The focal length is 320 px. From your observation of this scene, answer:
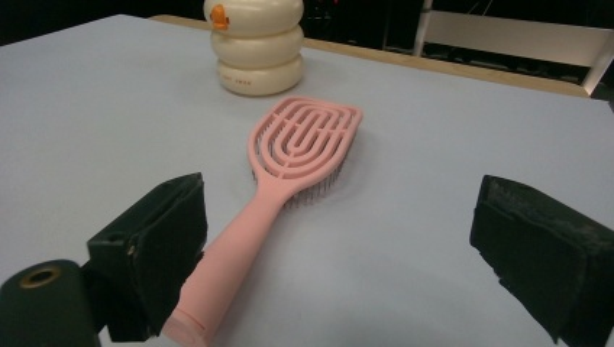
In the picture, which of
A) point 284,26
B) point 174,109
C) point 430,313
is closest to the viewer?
point 430,313

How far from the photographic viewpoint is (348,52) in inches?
19.98

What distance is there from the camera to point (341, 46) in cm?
53.0

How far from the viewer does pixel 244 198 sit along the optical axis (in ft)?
0.76

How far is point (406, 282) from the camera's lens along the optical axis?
0.18m

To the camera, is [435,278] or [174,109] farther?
[174,109]

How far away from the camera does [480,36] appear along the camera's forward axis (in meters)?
1.49

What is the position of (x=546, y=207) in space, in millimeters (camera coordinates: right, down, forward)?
(53, 8, 68)

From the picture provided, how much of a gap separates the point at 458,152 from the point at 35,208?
1.091 feet

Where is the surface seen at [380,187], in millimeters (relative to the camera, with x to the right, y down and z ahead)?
(56, 11, 240)

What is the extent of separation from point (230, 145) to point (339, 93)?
14.5cm

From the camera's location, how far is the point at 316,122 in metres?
0.25

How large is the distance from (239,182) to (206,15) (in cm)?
18.6

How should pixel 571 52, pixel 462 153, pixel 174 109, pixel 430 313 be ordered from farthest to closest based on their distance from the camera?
pixel 571 52
pixel 174 109
pixel 462 153
pixel 430 313

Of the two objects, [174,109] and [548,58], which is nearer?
[174,109]

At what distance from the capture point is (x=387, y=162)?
0.859 ft

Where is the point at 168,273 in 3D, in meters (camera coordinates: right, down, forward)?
(-0.031, 0.023, 0.071)

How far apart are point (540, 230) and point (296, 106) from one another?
0.720 ft

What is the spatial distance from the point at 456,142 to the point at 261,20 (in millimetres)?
214

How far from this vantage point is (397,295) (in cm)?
17.4

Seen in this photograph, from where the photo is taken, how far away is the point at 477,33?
148.5 centimetres

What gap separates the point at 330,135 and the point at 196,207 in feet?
0.54

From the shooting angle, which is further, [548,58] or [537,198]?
[548,58]
